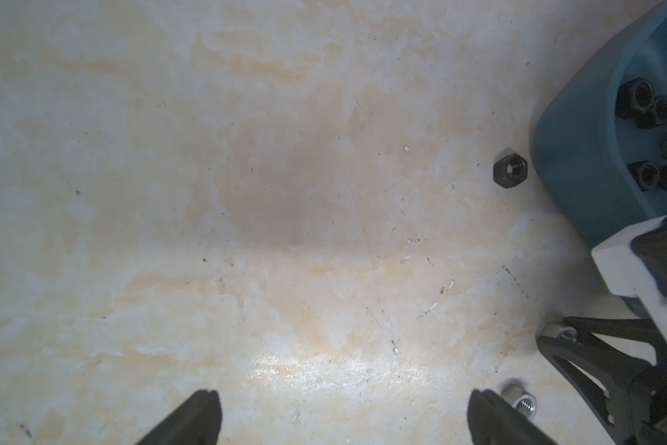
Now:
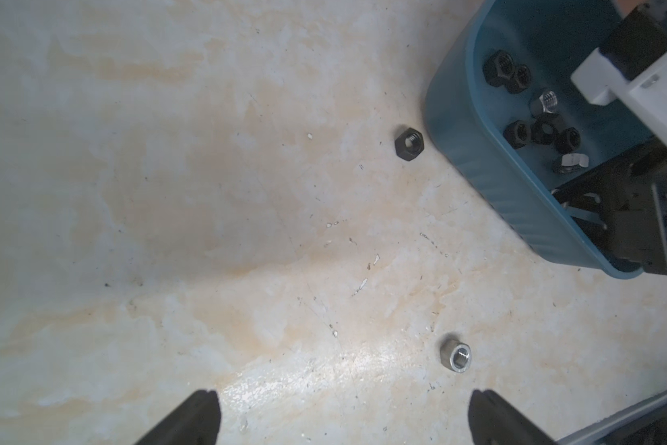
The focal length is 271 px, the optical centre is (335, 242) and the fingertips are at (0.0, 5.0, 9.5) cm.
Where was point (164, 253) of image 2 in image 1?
[255, 241]
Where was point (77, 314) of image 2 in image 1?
[178, 280]
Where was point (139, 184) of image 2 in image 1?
[245, 173]
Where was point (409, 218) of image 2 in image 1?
[494, 248]
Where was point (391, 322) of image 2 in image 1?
[454, 352]
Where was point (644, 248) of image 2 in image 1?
out of view
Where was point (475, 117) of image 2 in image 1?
[602, 148]
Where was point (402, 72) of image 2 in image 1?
[515, 92]
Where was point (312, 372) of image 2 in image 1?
[367, 383]
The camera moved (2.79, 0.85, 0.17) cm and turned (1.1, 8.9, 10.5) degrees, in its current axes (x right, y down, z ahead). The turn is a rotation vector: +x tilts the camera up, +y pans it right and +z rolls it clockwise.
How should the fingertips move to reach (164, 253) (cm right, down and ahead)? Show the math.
Match in image 1: (255, 241)
Lens distortion: small
With the camera's turn undone = (255, 241) rotated by (-1.1, -8.9, -10.5) degrees = (209, 266)
Disparity in x = 209 - 164 = 45 px
Pixels from centre = 209 - 335 = -126 px
Depth = (focal length * move right - pixels from centre * move ahead) / disparity = (271 * 2.79 - (-126) * 0.17) / 45 = (756.09 - (-21.42)) / 45 = 777.51 / 45 = 17.3 cm
Right of the camera = (x - centre x) * depth / focal length = (164 - 335) * 17.3 / 271 = -10.9 cm
Down from the camera = (y - centre y) * depth / focal length = (253 - 242) * 17.3 / 271 = 0.7 cm
From the fingertips = (right, down, depth) - fingertips = (-10.9, 0.7, 17.3) - (0.0, 5.0, 9.5) = (-10.9, -4.3, 7.8) cm
Is that point where the fingertips would close? no
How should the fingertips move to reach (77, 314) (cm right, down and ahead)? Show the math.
Match in image 1: (178, 280)
Lens distortion: small
With the camera's turn undone = (178, 280) rotated by (-1.1, -8.9, -10.5) degrees = (127, 325)
Disparity in x = 127 - 77 = 50 px
Pixels from centre = 127 - 335 = -208 px
Depth = (focal length * move right - pixels from centre * move ahead) / disparity = (271 * 2.79 - (-208) * 0.17) / 50 = (756.09 - (-35.36)) / 50 = 791.45 / 50 = 15.8 cm
Right of the camera: about -15.1 cm
Down from the camera: about 3.9 cm
From the fingertips = (right, down, depth) - fingertips = (-15.1, 3.9, 15.8) - (0.0, 5.0, 9.5) = (-15.1, -1.1, 6.3) cm
Is that point where the fingertips would close? no
